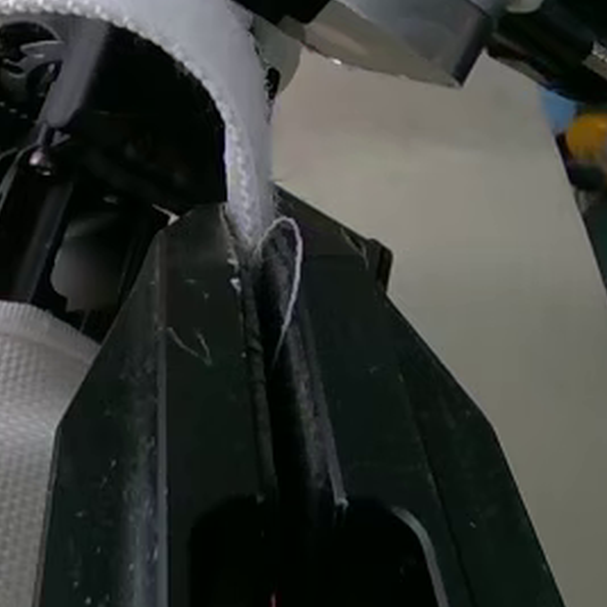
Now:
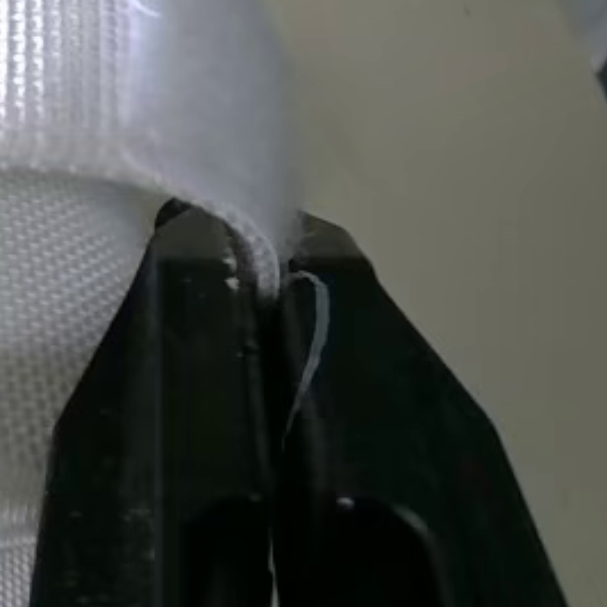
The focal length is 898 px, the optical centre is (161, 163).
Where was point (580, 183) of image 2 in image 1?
out of view
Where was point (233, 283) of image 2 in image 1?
on the gripper
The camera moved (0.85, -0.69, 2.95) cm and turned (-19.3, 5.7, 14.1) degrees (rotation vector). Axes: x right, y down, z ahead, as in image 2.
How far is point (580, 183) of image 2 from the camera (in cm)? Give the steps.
In image 1: out of view, so can't triangulate
Estimated depth: about 16.9 cm
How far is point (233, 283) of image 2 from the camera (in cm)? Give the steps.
In image 1: it moves with the camera, so can't triangulate
Estimated depth: about 7.4 cm
